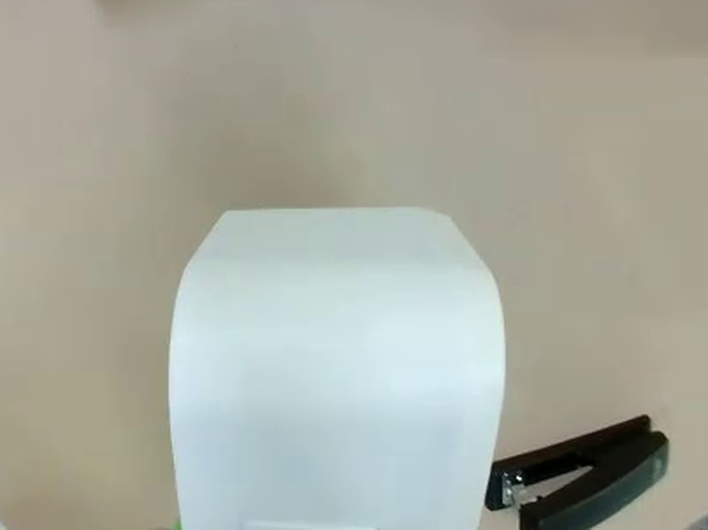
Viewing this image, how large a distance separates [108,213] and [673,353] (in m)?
0.324

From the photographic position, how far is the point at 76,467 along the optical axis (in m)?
0.329

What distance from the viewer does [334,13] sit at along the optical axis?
0.285 m

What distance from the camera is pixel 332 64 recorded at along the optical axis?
0.954 ft

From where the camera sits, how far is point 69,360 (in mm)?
314

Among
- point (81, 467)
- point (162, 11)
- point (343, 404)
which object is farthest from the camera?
point (81, 467)

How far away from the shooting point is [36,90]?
0.917 ft

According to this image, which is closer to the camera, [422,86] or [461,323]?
[461,323]

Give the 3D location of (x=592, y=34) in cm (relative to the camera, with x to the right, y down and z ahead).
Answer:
(12.4, -11.8, 29.9)

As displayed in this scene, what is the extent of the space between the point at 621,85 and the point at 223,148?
0.204 metres

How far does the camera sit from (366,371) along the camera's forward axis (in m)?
0.076

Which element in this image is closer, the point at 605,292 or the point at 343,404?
the point at 343,404

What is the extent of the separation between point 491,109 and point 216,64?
132mm

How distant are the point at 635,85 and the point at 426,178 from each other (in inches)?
4.92

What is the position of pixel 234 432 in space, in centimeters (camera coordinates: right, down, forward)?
(-1.5, 2.1, 7.6)

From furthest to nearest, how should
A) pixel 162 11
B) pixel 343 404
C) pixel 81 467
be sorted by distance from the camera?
pixel 81 467
pixel 162 11
pixel 343 404

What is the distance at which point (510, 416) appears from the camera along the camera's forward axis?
348mm

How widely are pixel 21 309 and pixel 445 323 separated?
0.292m

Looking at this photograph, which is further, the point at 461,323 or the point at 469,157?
the point at 469,157

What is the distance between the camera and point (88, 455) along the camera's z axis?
0.328 metres

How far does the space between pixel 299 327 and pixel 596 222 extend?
28.3 cm

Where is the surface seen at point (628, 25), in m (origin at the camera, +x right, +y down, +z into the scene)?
(0.145, -0.125, 0.300)

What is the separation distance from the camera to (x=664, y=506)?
1.242 feet
